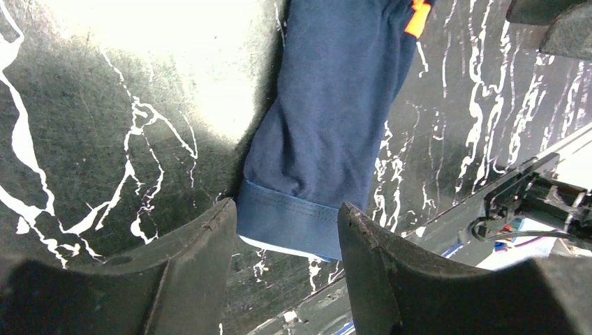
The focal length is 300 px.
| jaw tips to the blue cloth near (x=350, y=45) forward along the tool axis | 0.087 m |
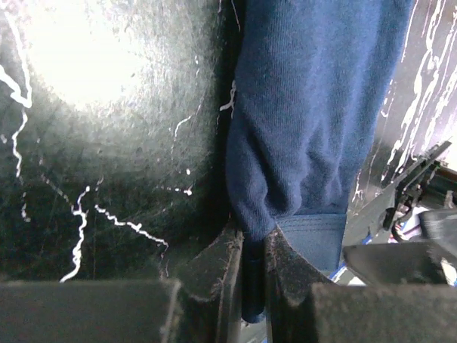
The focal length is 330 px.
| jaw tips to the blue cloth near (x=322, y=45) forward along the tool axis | 0.034 m |
